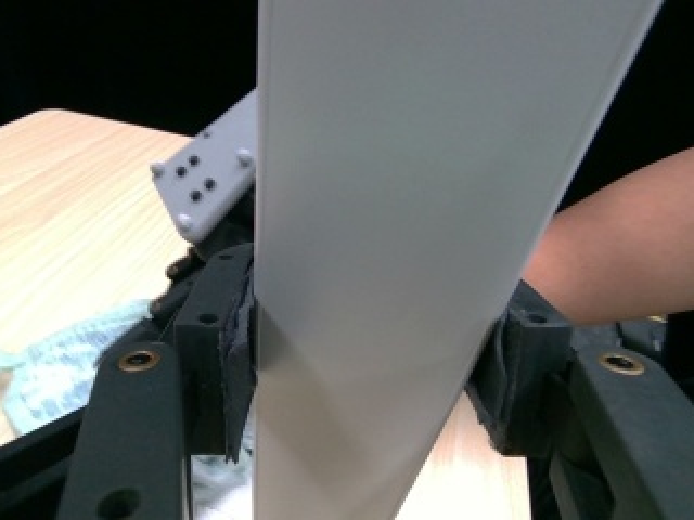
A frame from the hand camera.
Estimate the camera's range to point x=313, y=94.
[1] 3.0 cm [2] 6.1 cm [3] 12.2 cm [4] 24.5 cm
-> [2]
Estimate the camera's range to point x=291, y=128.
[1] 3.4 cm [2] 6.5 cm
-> [2]
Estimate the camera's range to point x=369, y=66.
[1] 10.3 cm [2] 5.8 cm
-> [2]
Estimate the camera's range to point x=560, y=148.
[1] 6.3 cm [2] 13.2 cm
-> [1]
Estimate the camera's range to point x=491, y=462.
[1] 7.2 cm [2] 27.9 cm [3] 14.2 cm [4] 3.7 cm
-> [2]
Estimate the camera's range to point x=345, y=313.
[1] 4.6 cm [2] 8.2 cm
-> [2]
